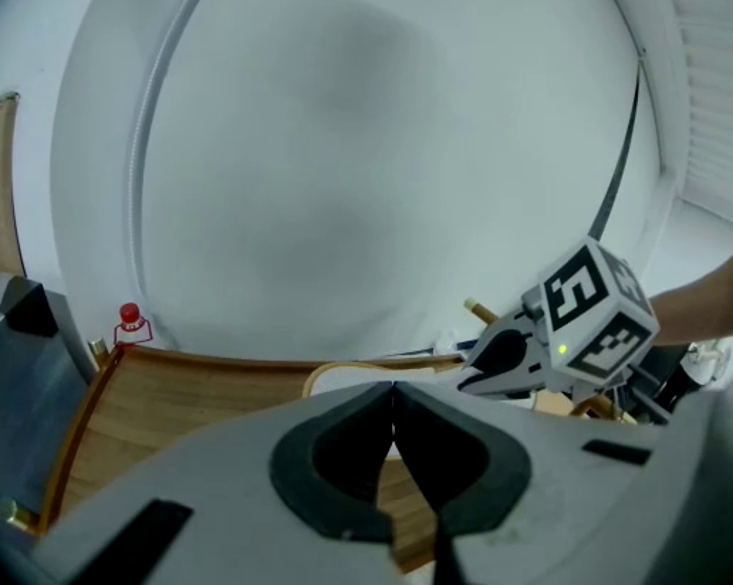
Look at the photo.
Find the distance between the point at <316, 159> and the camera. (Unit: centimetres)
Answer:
32.5
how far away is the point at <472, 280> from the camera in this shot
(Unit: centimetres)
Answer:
63.9
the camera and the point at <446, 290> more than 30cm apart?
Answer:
Yes
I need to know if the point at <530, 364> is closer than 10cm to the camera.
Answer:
No
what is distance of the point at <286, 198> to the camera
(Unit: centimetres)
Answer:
34.3
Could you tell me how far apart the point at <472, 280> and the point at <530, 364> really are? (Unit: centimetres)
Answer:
52.9
